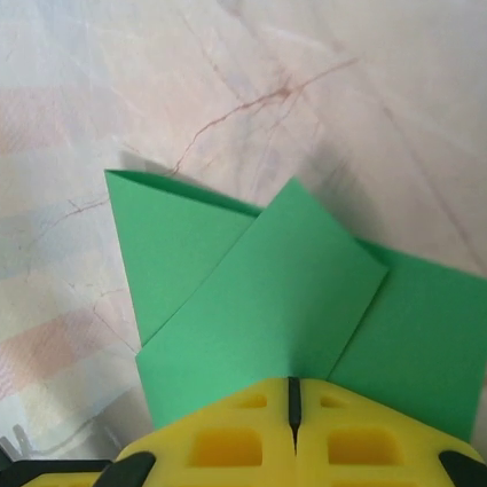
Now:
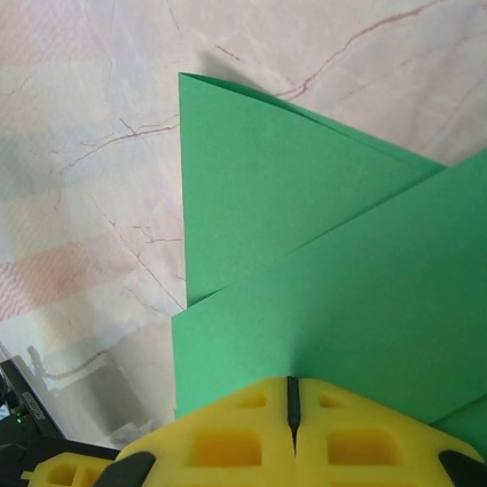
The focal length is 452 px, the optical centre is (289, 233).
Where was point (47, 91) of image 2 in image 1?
[11, 182]
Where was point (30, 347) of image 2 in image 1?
[15, 426]
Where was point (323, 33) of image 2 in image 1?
[181, 132]
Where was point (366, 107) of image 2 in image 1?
[212, 177]
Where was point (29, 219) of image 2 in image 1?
[5, 294]
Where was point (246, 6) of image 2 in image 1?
[136, 116]
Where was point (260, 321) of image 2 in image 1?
[180, 343]
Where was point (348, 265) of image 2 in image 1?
[223, 287]
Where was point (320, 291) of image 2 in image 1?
[211, 310]
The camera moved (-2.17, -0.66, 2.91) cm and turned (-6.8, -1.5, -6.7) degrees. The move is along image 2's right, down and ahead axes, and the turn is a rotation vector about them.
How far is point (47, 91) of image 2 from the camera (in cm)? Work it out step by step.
In image 1: (11, 182)
Lens distortion: small
Corrected for the turn = (11, 182) rotated by (6.8, 1.5, 6.7) degrees = (31, 96)
Parallax in x = 31 - 47 = -16 px
Pixels from centre = 31 - 289 = -258 px
Depth = (focal length * move right - pixels from centre * move ahead) / parallax = (452 * (-2.17) - (-258) * 2.91) / (-16) = (-980.84 - (-750.78)) / (-16) = -230.06 / (-16) = 14.4 cm
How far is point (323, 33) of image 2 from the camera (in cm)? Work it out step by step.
In image 1: (181, 132)
Lens distortion: small
Corrected for the turn = (181, 132) rotated by (6.8, 1.5, 6.7) degrees = (206, 63)
Parallax in x = 206 - 323 = -117 px
Pixels from centre = 206 - 289 = -83 px
Depth = (focal length * move right - pixels from centre * move ahead) / parallax = (452 * (-2.17) - (-83) * 2.91) / (-117) = (-980.84 - (-241.53)) / (-117) = -739.31 / (-117) = 6.3 cm
